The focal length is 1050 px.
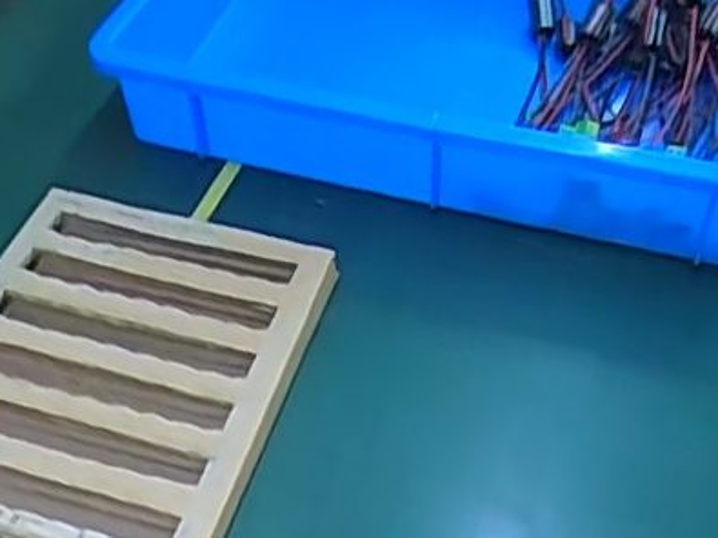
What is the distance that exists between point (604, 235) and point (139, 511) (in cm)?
29.5

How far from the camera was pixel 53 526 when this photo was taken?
0.470m

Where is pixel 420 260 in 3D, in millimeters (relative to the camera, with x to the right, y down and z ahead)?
(35, -5, 595)

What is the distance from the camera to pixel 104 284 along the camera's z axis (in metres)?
0.557

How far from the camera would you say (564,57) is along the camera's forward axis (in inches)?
27.98

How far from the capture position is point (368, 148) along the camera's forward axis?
1.903 feet

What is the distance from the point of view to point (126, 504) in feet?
1.559

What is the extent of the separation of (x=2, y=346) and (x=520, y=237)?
290 mm

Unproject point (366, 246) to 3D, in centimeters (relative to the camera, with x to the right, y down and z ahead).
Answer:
(0.4, -1.3, 60.2)

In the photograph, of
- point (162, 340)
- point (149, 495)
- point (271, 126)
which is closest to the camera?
point (149, 495)

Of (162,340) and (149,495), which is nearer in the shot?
(149,495)

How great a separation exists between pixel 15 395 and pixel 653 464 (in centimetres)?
30.7

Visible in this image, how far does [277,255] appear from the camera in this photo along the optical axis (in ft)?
1.861

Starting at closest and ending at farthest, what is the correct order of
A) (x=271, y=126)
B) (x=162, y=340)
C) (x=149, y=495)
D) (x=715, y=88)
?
(x=149, y=495) < (x=162, y=340) < (x=271, y=126) < (x=715, y=88)

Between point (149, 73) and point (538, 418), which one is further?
point (149, 73)

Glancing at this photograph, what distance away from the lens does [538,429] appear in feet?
1.698

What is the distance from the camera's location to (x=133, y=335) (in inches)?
21.17

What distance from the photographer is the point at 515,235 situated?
23.98 inches

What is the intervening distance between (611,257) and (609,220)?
0.91 inches

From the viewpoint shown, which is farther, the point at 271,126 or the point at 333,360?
the point at 271,126

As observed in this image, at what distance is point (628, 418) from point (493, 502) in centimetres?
8.3

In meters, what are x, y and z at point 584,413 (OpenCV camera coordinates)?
(0.111, 0.071, 0.527)

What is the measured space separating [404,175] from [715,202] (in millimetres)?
165
